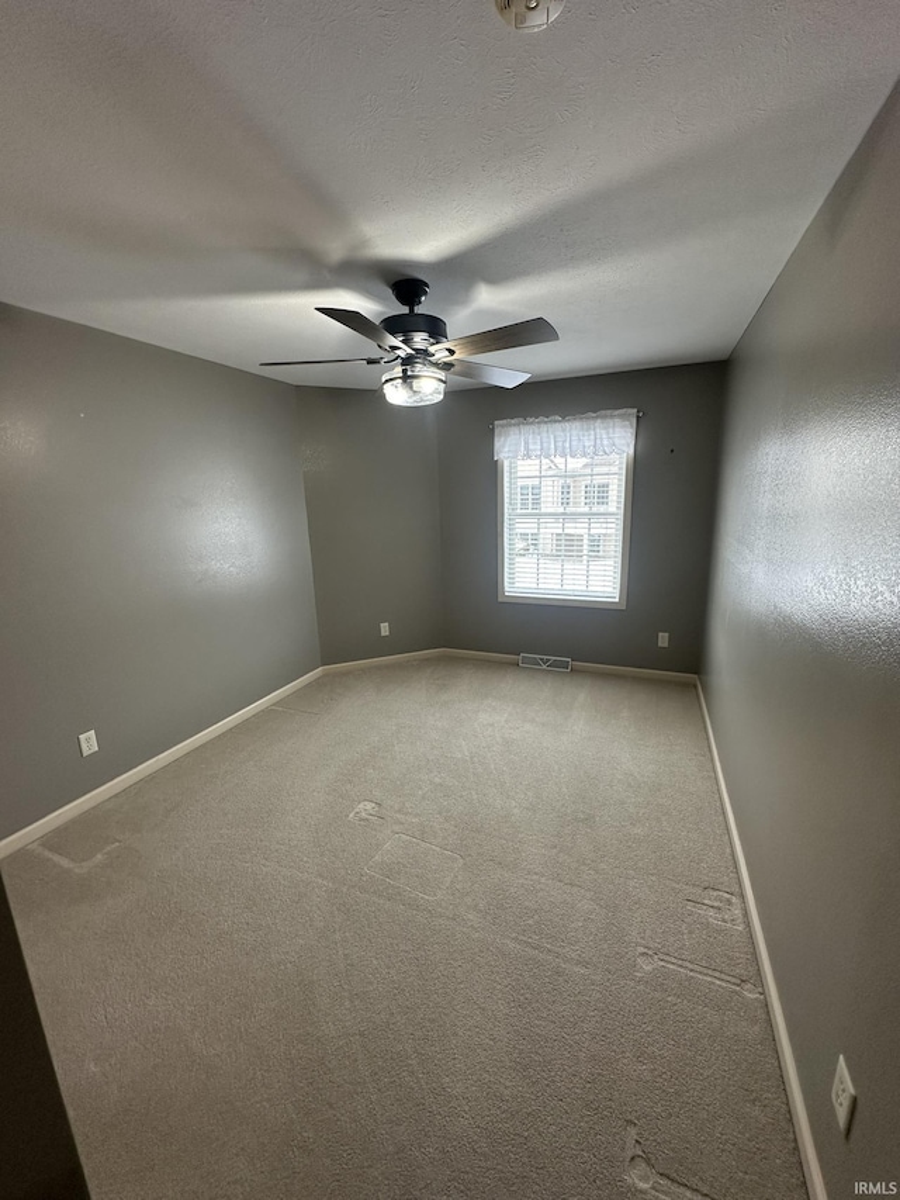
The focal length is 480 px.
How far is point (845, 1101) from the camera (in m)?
0.96
